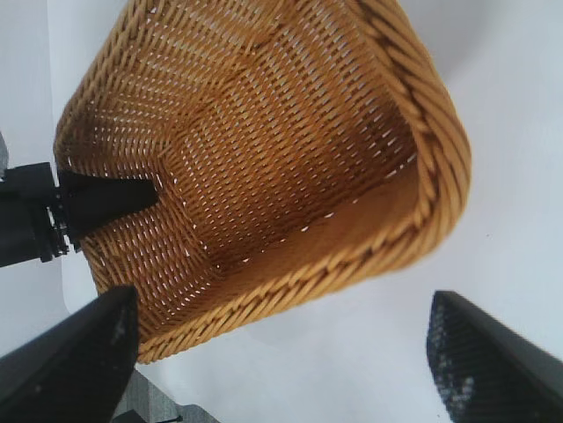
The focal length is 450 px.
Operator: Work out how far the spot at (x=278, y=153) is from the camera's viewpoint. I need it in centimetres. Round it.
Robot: 36 centimetres from the camera.
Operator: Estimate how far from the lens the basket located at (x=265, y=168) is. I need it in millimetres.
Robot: The basket located at (x=265, y=168) sits about 368 millimetres away.
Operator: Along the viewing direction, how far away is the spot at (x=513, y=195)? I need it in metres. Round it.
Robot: That's 0.26 metres.
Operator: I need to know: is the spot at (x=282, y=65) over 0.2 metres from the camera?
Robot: Yes.
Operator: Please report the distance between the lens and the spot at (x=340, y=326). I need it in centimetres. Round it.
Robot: About 35 centimetres.
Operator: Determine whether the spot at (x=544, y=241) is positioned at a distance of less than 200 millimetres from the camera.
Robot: No.
